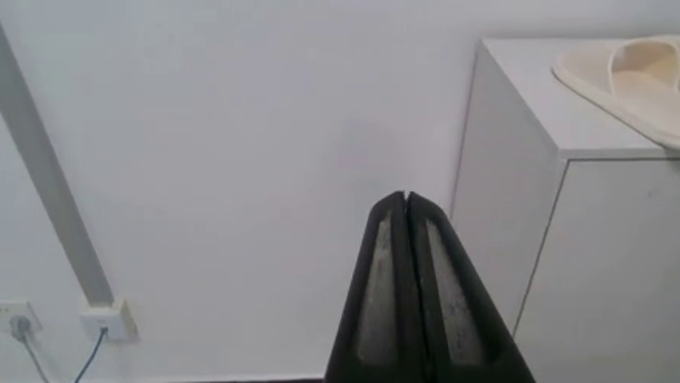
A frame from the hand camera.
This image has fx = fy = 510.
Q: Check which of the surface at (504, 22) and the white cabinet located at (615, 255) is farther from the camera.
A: The surface at (504, 22)
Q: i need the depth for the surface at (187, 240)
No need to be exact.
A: Approx. 74cm
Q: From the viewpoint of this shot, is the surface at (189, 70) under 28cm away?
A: Nope
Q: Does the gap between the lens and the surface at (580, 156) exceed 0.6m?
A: Nope
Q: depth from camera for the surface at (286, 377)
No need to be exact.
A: Approx. 94cm
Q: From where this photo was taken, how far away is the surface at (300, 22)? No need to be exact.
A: Approx. 58cm
